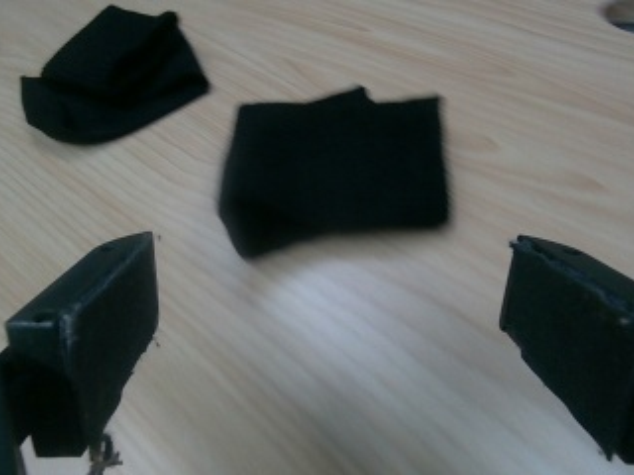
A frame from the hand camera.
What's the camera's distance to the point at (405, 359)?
15.9cm.

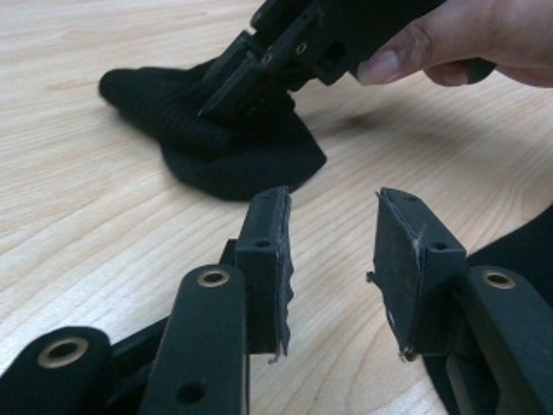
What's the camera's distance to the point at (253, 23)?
19.5cm.

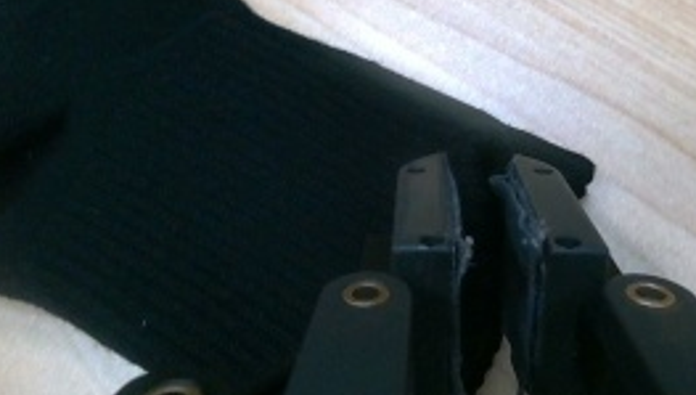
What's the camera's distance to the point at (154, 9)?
15.3cm.

